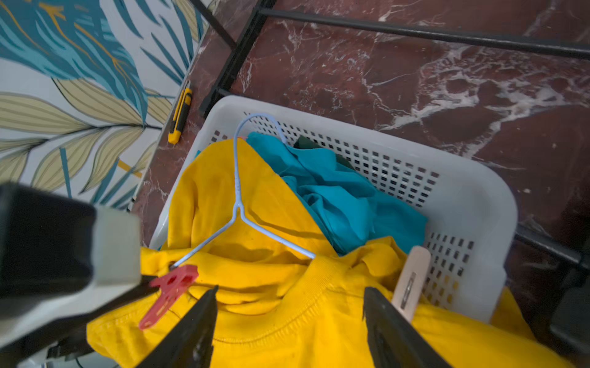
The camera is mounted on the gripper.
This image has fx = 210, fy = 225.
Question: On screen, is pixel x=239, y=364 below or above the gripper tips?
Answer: Pixel x=239, y=364 appears below the gripper tips in the picture.

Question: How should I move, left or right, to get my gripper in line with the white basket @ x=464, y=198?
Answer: The side of the gripper that the white basket @ x=464, y=198 is on is the right.

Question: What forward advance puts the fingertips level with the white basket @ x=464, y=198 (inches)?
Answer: Only counting the approach direction, the white basket @ x=464, y=198 is forward of the fingertip plane by 3.3 in.

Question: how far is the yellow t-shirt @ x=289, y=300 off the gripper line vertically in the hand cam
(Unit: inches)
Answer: To bring the jaws onto the yellow t-shirt @ x=289, y=300 vertically in the wrist view, the gripper should travel 2.4 in down.

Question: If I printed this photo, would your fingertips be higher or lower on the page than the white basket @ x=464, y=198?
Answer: The fingertips are lower in the photo.

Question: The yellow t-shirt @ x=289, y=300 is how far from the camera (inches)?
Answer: From where the picture was taken, the yellow t-shirt @ x=289, y=300 is about 6.3 in away.

